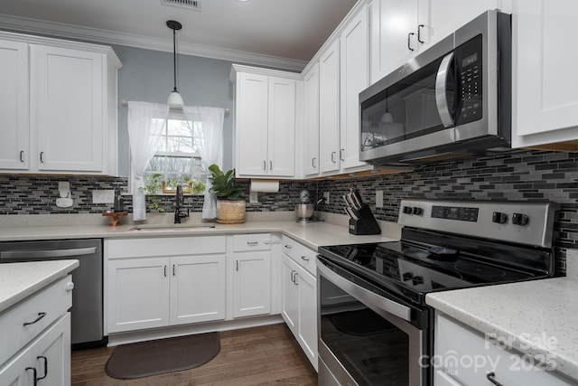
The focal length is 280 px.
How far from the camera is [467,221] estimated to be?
1.24 meters

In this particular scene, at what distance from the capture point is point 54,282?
109 cm

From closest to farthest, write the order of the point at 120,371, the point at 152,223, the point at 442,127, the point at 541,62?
the point at 541,62 < the point at 442,127 < the point at 120,371 < the point at 152,223

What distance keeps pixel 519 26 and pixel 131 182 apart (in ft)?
9.34

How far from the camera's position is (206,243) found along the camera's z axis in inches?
90.5

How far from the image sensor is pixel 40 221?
7.97 feet

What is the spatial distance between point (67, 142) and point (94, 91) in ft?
1.52

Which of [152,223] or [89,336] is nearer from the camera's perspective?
[89,336]

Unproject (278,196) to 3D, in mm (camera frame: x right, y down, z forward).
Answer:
(-112, 39, 3068)

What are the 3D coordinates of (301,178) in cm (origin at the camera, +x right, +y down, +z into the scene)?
(12, -14, 275)

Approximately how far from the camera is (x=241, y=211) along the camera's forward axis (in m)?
2.74

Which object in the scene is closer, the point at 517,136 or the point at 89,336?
the point at 517,136

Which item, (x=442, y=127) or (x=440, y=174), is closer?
(x=442, y=127)

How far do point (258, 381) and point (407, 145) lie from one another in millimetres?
1600

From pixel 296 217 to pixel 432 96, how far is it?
6.48ft

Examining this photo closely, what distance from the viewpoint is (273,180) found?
2.83 metres

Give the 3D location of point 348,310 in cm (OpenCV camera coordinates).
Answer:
(25, 50, 122)

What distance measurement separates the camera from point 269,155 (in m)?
2.71

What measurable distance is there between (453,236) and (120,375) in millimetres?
2107

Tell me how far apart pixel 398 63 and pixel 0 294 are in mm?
1723

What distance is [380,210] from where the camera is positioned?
6.78ft

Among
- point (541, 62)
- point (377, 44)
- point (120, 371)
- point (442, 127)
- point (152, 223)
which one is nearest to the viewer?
point (541, 62)

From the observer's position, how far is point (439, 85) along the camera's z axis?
991 millimetres
